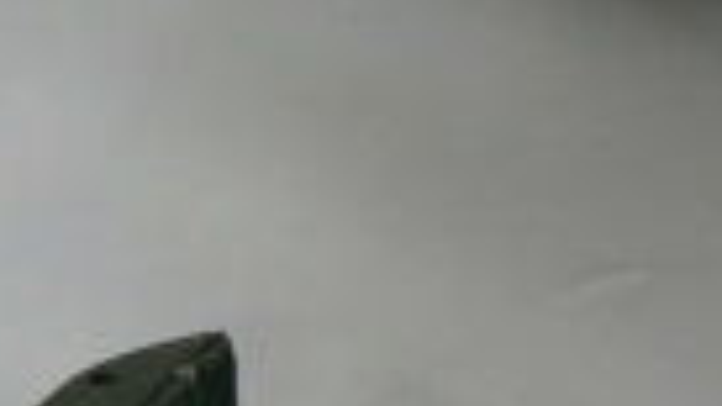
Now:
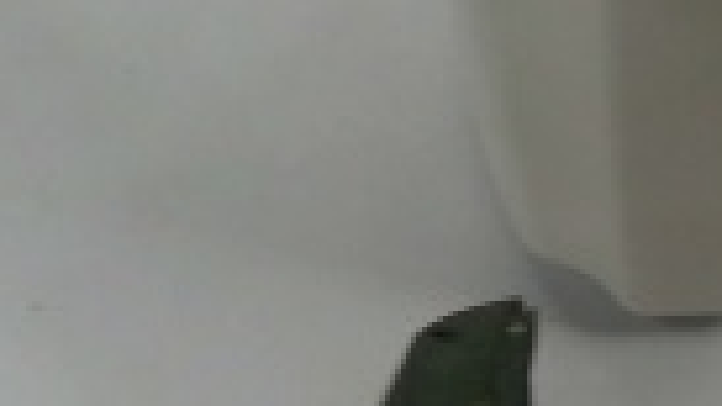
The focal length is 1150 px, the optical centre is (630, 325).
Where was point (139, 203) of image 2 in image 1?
out of view
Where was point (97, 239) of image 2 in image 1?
out of view
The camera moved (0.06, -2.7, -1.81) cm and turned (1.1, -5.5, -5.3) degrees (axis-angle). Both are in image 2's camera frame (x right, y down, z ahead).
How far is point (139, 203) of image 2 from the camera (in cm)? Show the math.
Match in image 1: out of view, so can't triangulate
Depth by eye ≈ 15.7 cm
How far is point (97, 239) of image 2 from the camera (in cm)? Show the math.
Match in image 1: out of view, so can't triangulate
Depth by eye ≈ 15.4 cm
